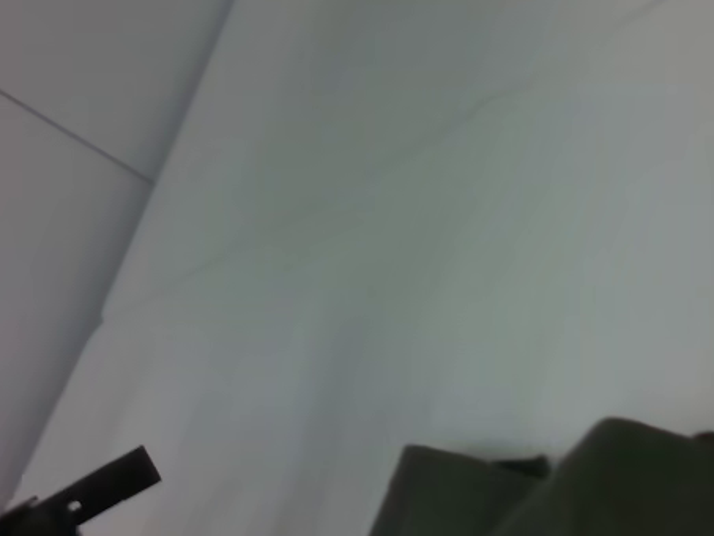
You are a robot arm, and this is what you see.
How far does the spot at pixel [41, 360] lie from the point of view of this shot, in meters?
Estimated at 1.060 meters.
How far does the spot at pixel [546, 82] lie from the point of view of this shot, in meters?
Estimated at 0.502 meters.
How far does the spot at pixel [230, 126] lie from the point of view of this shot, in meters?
Estimated at 0.970 meters.
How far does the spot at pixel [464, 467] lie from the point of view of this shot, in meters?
Estimated at 0.388 meters.
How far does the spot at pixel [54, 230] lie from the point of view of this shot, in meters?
Estimated at 1.097 meters.
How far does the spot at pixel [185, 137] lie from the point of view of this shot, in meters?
Estimated at 1.110 meters.
